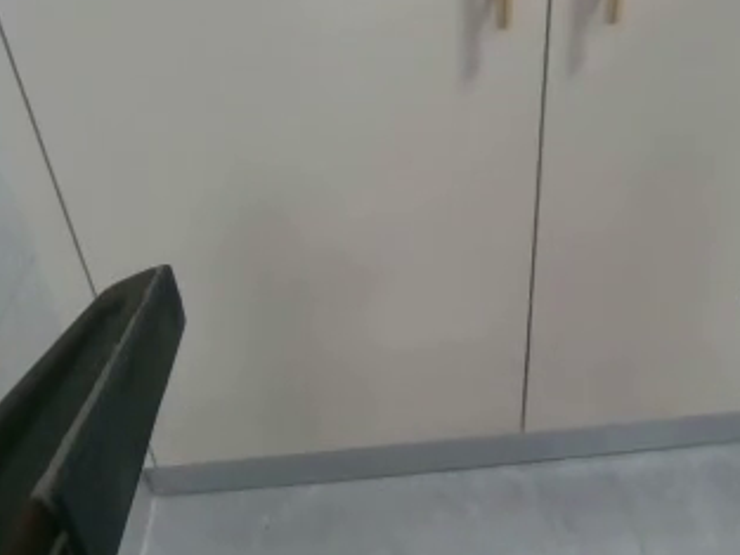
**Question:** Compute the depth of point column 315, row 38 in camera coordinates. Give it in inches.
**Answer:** 22.6 inches.

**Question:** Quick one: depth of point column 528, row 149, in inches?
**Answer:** 25.0 inches.

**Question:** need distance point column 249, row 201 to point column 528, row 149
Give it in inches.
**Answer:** 9.1 inches.

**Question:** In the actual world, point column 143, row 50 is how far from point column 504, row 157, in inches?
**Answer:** 11.3 inches.

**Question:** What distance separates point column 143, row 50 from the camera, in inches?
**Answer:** 22.5 inches.

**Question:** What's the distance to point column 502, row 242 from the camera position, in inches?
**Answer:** 26.8 inches.

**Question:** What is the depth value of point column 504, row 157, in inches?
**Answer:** 25.0 inches.

